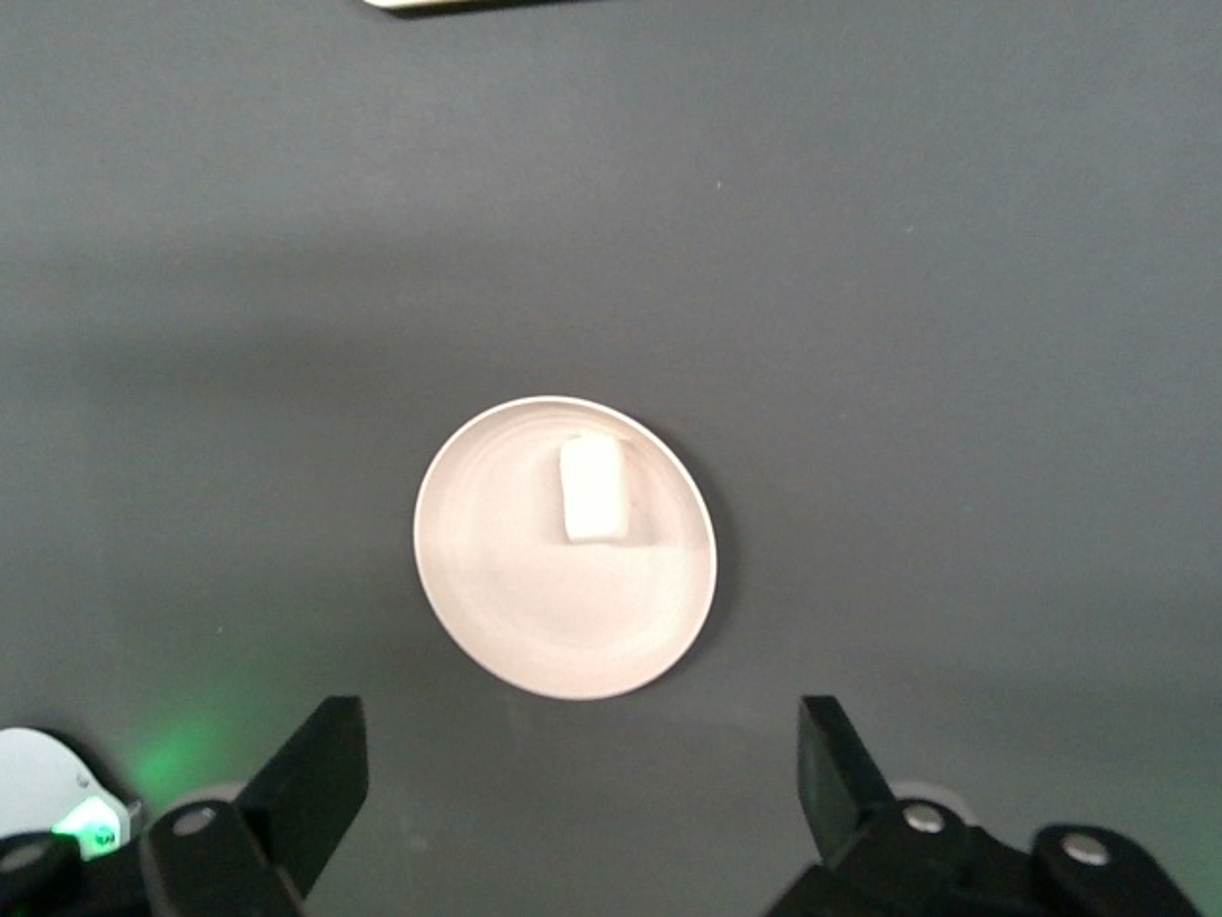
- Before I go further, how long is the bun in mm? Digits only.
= 66
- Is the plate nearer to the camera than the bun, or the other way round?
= bun
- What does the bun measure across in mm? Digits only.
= 38
